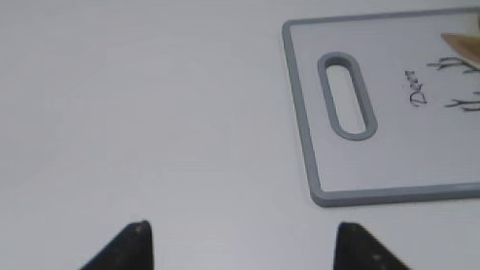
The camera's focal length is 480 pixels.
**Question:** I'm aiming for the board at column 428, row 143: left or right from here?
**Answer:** right

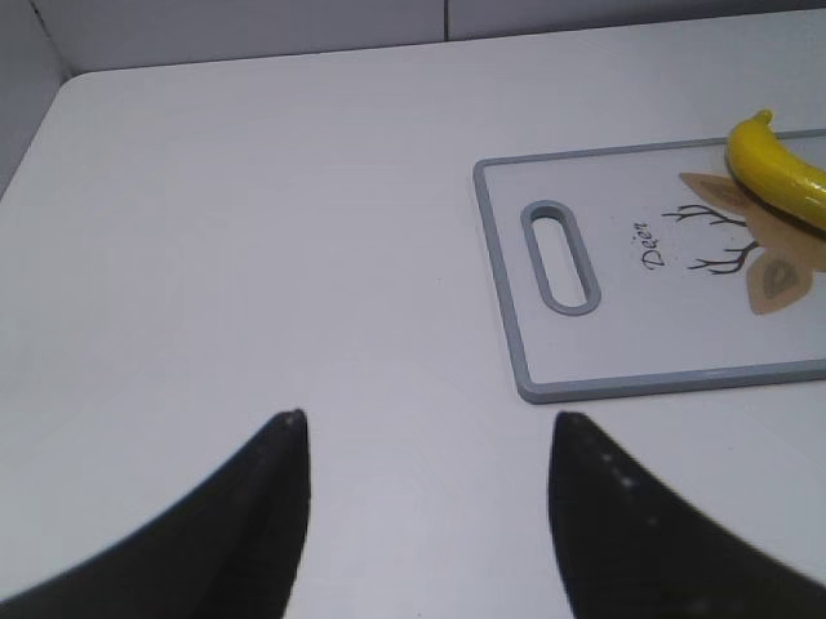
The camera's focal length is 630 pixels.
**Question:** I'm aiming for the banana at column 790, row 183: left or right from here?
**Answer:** right

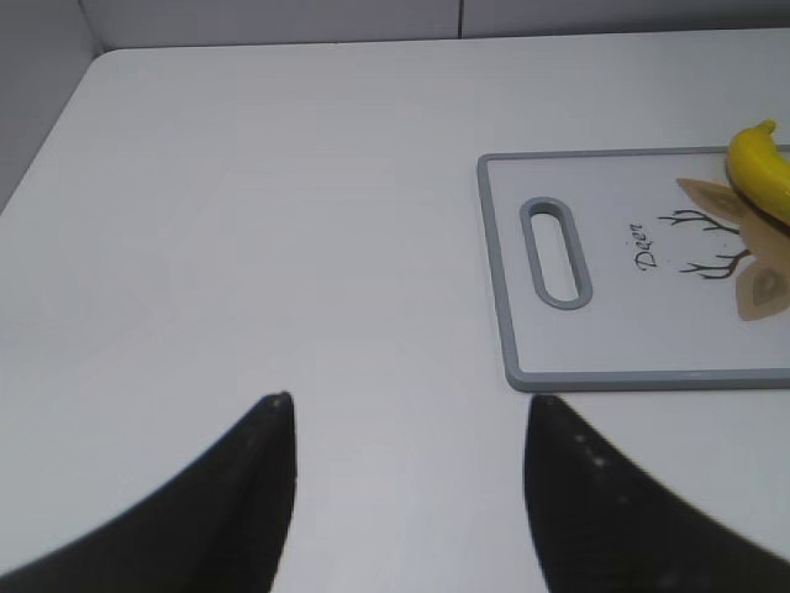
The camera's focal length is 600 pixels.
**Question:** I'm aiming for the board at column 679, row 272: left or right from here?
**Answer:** right

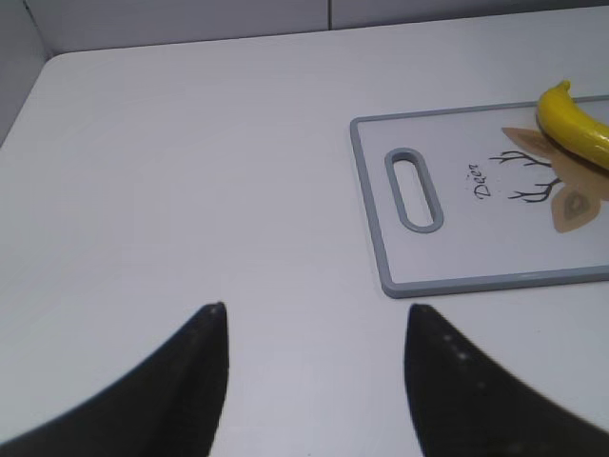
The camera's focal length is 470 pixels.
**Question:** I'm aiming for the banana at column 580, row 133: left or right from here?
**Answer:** right

